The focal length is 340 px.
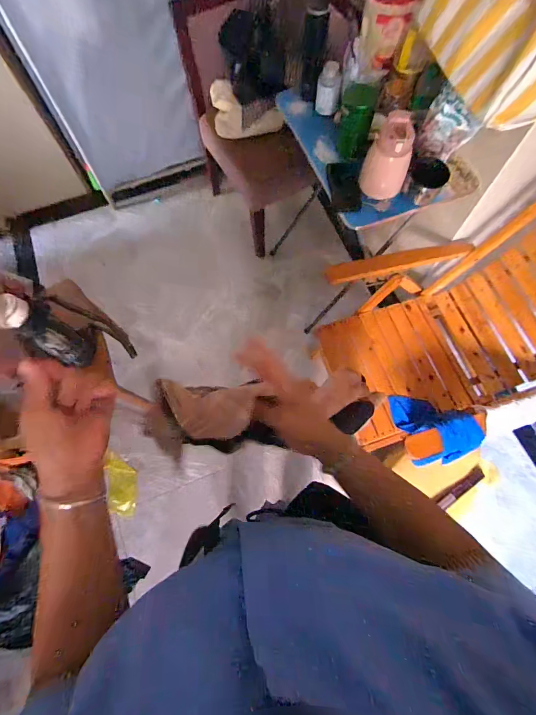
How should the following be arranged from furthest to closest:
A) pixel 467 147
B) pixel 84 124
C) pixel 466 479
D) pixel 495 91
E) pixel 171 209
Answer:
pixel 171 209, pixel 84 124, pixel 466 479, pixel 467 147, pixel 495 91

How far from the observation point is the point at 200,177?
1942mm

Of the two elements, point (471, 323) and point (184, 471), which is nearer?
point (471, 323)

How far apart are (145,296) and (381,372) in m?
1.505

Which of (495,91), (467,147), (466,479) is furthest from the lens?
(466,479)

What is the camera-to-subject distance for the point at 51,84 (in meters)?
1.325

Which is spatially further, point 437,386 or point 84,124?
point 84,124

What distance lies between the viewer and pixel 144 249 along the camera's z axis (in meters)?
2.082

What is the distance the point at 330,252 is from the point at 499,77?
2.984 feet

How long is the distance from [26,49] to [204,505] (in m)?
1.847

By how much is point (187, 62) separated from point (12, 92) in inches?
37.27

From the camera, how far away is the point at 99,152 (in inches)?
61.23

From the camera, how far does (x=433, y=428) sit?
3.234 feet

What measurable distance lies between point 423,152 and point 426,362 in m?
0.672

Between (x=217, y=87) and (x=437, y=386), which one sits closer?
(x=437, y=386)

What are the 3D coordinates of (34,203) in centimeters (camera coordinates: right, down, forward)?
(-133.5, -87.9, 195.9)

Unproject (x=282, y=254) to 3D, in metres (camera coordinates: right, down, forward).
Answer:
(0.073, -0.514, 1.706)

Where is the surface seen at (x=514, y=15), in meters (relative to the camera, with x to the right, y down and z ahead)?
(0.457, -0.634, 0.635)

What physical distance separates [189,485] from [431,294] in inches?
49.99

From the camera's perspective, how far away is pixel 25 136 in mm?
1779

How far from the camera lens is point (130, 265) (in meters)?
2.059

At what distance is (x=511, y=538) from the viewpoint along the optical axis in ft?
4.867

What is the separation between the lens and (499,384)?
1.187 m
